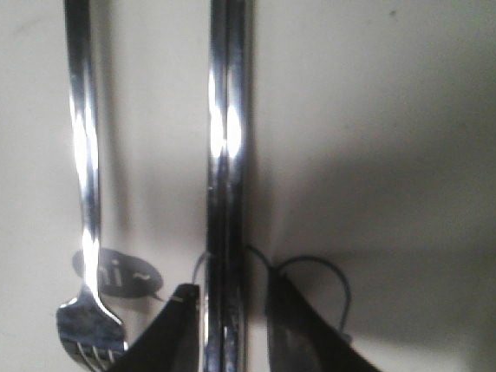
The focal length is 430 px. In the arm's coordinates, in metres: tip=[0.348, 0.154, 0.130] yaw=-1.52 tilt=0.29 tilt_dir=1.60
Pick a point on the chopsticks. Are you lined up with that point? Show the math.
Chopsticks: at (226, 208)
Where the gripper would land: (248, 291)
Gap right in the image ~ -0.006 m
Gap up in the image ~ 0.026 m
Image right, in the arm's axes = (cos(yaw), sin(yaw)) = (cos(-1.52), sin(-1.52)) = (0.051, -0.999)
Image up, in the arm's axes = (-sin(yaw), cos(yaw)) = (0.999, 0.051)
Move = gap right * image right + gap up * image up = -0.006 * (0.051, -0.999) + 0.026 * (0.999, 0.051) = (0.026, 0.007) m
New position = tip + move = (0.348, 0.154) + (0.026, 0.007) = (0.374, 0.161) m
Length of the move = sqrt(0.026**2 + 0.007**2) = 0.027 m
Lined up (within 0.02 m)? 0.027 >= 0.02, so no
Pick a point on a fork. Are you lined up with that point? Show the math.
Fork: at (86, 225)
Where the gripper would land: (248, 291)
Gap right in the image ~ -0.049 m
Gap up in the image ~ 0.020 m
Image right, in the arm's axes = (cos(yaw), sin(yaw)) = (cos(-1.52), sin(-1.52)) = (0.051, -0.999)
Image up, in the arm's axes = (-sin(yaw), cos(yaw)) = (0.999, 0.051)
Move = gap right * image right + gap up * image up = -0.049 * (0.051, -0.999) + 0.020 * (0.999, 0.051) = (0.017, 0.050) m
New position = tip + move = (0.348, 0.154) + (0.017, 0.050) = (0.365, 0.204) m
Length of the move = sqrt(0.017**2 + 0.050**2) = 0.053 m
Lined up (within 0.02 m)? 0.053 >= 0.02, so no
